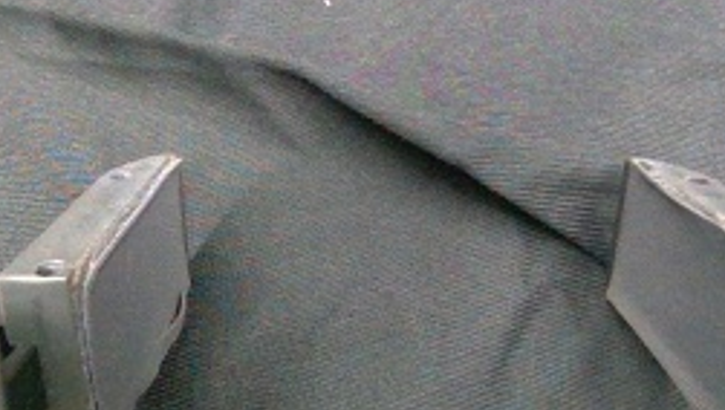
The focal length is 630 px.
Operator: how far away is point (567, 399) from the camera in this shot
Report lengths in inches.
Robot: 3.8 in
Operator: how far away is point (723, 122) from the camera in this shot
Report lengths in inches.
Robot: 4.7 in
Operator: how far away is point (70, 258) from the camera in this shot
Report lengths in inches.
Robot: 2.6 in
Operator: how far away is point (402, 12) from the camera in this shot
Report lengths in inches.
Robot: 5.4 in
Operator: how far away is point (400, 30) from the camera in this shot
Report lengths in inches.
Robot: 5.3 in
